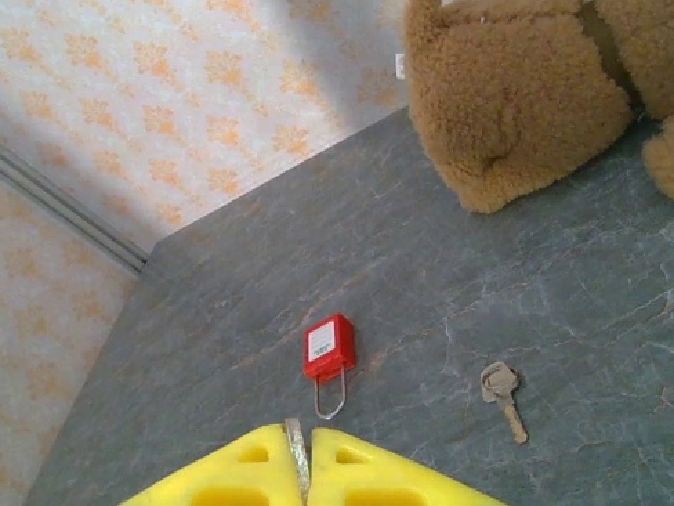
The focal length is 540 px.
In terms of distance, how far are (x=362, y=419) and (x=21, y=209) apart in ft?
2.38

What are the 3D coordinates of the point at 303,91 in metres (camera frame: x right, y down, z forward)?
(-0.041, -0.194, 0.651)

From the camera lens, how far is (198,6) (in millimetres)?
592

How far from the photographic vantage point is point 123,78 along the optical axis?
68.6cm

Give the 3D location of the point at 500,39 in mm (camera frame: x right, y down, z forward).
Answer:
(103, -134, 343)

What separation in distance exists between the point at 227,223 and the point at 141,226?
0.22 m

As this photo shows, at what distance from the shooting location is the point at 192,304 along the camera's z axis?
0.69m

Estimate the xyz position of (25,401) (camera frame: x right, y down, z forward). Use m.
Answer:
(-0.457, 0.218, 0.764)

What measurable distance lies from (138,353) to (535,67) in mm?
588

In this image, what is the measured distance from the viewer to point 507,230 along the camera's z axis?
40.6 cm

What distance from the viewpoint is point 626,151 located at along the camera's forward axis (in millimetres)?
379

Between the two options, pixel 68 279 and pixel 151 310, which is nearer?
pixel 151 310

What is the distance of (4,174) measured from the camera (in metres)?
0.82

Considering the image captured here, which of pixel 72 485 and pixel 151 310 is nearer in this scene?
pixel 72 485

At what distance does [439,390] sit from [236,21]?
461 mm

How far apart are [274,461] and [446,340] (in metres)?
0.32

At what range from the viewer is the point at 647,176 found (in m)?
0.36

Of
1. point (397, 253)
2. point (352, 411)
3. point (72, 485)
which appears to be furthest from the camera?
point (72, 485)

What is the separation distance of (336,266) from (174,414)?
9.04 inches

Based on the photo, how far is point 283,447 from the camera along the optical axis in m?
0.08

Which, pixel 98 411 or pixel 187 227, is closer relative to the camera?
pixel 98 411

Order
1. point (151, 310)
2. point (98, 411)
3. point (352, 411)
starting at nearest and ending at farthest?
1. point (352, 411)
2. point (98, 411)
3. point (151, 310)

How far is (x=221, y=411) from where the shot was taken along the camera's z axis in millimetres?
502
